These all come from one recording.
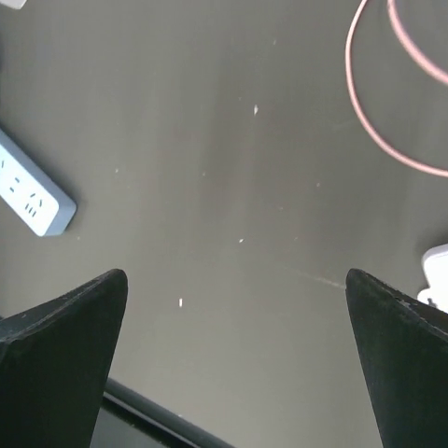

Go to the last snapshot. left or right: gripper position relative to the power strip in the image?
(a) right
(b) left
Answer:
a
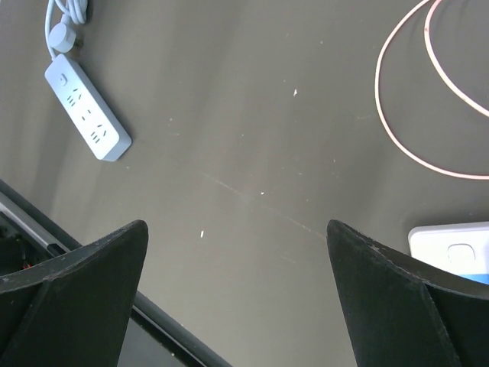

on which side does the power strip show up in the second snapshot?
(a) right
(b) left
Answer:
b
